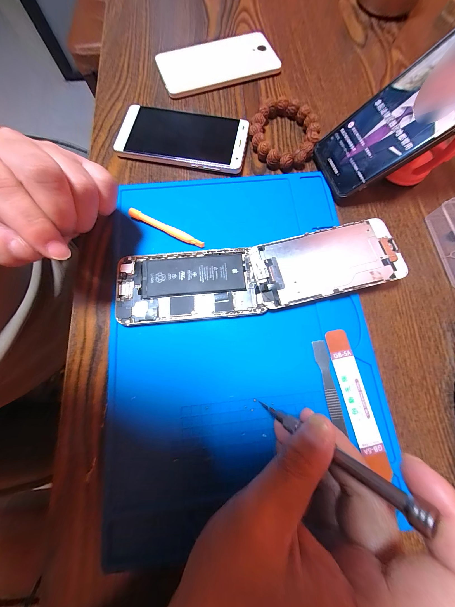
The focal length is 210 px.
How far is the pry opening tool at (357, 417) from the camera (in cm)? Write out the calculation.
Edges: (333, 330), (381, 475)
Actual size parallel to the image plane ~ 12.7 cm
Size in pixels = sqrt((381 - 333)**2 + (475 - 330)**2) = 153 px
Depth = focal length * actual size / size in pixels = 210 * 12.7 / 153 = 17.4 cm
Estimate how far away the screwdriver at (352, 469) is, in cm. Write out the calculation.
Edges: (258, 400), (434, 536)
Actual size parallel to the image plane ~ 13.6 cm
Size in pixels = sqrt((434 - 258)**2 + (536 - 400)**2) = 222 px
Depth = focal length * actual size / size in pixels = 210 * 13.6 / 222 = 12.9 cm
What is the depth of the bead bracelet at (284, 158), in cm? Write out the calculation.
Edges: (284, 97), (284, 173)
Actual size parallel to the image plane ~ 8.6 cm
Size in pixels = 173 - 97 = 76 px
Depth = focal length * actual size / size in pixels = 210 * 8.6 / 76 = 23.8 cm
